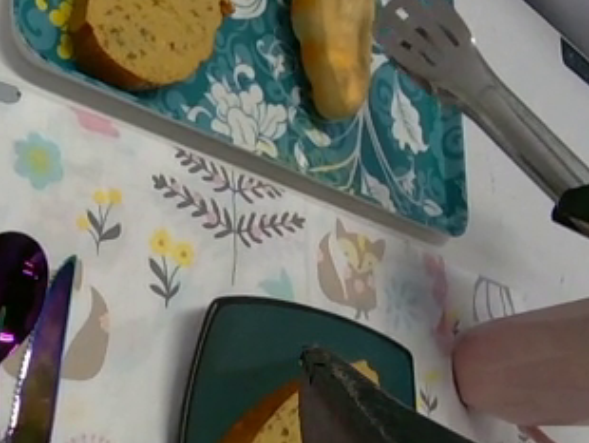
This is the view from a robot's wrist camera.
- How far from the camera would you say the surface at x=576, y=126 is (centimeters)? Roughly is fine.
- about 84cm
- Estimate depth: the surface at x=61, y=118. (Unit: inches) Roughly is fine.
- about 14in
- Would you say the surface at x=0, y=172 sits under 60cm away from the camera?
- yes
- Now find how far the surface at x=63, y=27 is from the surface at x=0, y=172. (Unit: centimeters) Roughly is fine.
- about 9cm
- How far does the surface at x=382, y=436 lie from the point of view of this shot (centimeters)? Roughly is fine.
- about 10cm
